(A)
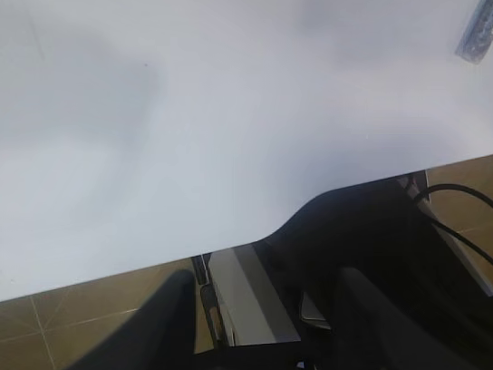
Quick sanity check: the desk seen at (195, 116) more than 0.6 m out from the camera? Nope
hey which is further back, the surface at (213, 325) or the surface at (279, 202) The surface at (213, 325)
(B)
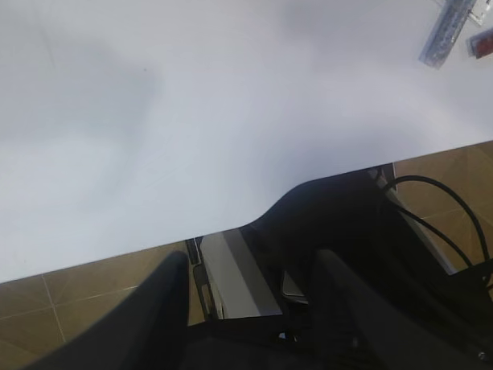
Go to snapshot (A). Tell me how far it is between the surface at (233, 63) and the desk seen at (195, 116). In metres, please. 0.042 m
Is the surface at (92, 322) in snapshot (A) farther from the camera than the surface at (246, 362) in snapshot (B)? Yep
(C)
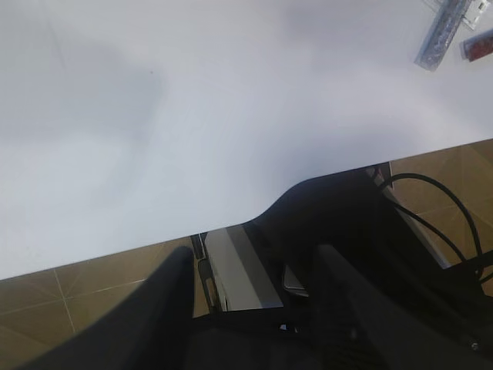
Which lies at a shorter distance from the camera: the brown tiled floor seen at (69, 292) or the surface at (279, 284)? The surface at (279, 284)
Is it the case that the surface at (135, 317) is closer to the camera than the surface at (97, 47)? Yep
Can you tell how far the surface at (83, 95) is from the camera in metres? 0.269 m
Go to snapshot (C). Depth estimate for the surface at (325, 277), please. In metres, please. 0.102 m
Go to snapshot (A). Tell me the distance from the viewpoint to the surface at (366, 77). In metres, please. 0.298 m
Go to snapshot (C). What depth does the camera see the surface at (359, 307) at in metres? 0.082 m
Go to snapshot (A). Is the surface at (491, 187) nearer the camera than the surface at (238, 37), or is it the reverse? The surface at (238, 37)
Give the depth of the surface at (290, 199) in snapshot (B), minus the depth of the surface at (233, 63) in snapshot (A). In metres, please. 0.057 m
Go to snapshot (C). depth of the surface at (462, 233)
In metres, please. 1.493 m
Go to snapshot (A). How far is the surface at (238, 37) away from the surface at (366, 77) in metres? 0.090 m
